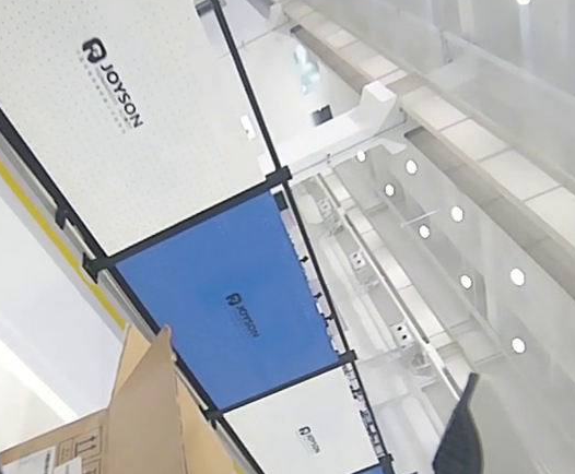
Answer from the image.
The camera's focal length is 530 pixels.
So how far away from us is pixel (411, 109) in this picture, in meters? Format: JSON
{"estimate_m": 7.443}

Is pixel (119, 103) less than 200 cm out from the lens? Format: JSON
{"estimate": false}

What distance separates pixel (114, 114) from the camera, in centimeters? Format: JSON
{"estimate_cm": 249.1}

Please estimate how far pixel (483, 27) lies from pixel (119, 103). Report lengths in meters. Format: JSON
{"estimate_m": 5.229}

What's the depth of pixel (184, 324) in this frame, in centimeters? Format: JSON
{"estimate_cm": 321.6}

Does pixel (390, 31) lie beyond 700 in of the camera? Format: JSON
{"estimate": false}

